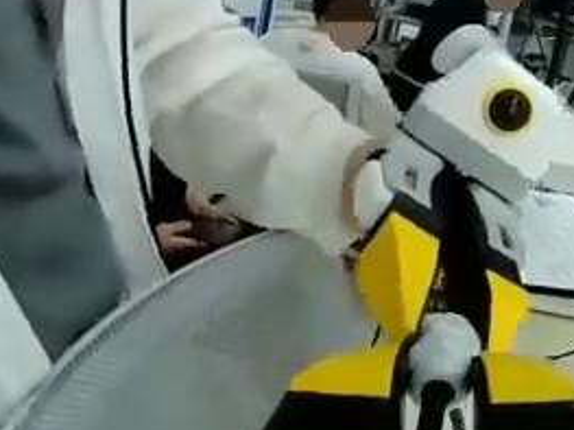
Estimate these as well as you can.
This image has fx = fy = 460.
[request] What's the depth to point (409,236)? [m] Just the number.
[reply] 0.157
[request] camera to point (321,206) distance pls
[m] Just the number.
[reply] 0.322
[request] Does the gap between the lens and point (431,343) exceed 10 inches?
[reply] No.
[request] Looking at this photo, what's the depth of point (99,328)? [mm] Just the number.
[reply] 230
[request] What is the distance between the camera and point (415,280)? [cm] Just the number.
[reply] 14.1
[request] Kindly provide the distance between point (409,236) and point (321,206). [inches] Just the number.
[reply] 6.6
